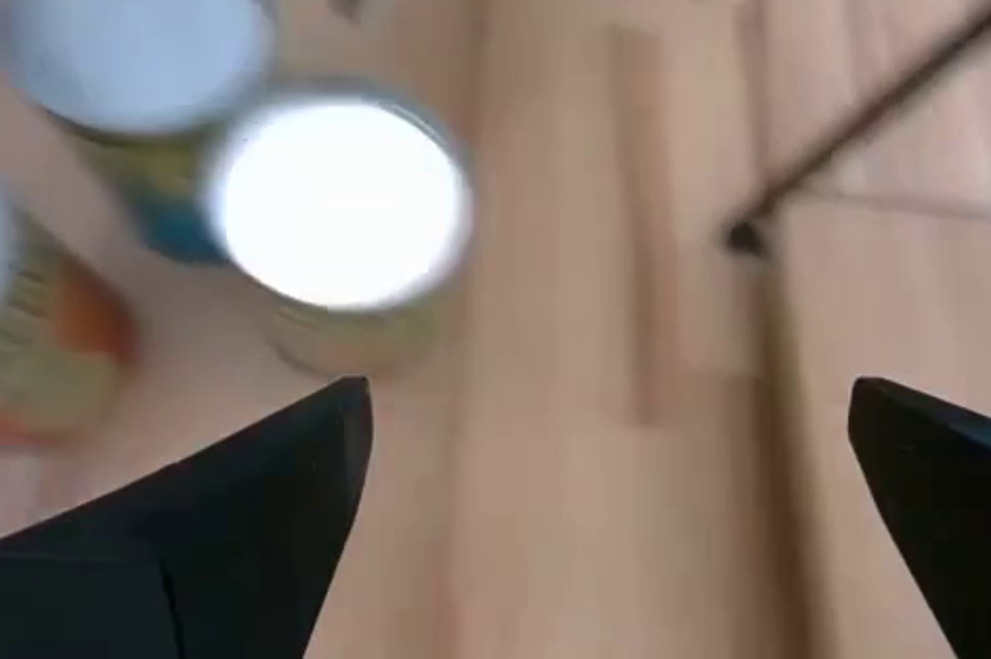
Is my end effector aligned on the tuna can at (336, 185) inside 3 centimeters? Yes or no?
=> No
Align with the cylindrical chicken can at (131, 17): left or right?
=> Left
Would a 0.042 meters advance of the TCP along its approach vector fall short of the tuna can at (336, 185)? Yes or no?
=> Yes
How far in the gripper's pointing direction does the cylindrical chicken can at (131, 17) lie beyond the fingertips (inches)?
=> 4 inches
